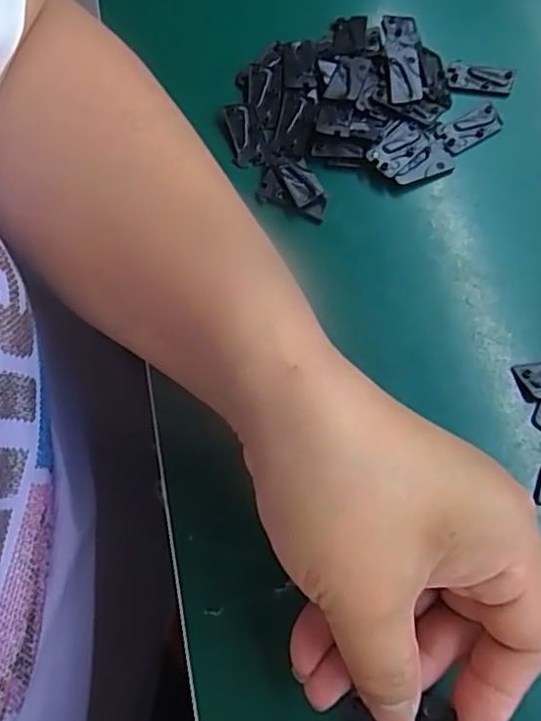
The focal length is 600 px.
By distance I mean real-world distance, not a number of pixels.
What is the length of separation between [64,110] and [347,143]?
133 millimetres

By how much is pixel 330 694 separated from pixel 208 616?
0.172 ft

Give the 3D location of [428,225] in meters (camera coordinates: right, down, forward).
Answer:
(0.074, -0.064, 0.282)

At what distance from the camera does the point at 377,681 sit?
0.193 meters

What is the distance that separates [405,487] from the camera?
0.177 meters

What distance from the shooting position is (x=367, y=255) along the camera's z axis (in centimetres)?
28.1

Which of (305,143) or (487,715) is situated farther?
(305,143)

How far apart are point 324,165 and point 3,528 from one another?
209 mm

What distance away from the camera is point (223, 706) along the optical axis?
23.4 cm

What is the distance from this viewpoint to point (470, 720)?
8.19 inches

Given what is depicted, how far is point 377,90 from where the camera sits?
11.40 inches

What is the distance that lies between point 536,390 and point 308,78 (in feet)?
0.601

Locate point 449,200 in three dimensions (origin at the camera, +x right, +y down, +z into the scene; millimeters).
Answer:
(86, -77, 286)

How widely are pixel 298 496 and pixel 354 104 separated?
0.198 m

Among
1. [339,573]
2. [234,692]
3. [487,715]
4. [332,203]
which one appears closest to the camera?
[339,573]

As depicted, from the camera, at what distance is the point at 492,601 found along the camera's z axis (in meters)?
0.191

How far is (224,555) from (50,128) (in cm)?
18.0

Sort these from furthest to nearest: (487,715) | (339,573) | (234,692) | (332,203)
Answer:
(332,203) → (234,692) → (487,715) → (339,573)

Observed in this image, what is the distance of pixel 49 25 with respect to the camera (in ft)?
0.751

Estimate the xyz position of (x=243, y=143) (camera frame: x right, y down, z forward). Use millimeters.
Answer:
(-13, -109, 290)

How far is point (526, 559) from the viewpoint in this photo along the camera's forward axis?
18.5 centimetres

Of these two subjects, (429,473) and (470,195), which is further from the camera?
(470,195)

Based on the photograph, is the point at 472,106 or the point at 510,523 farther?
the point at 472,106
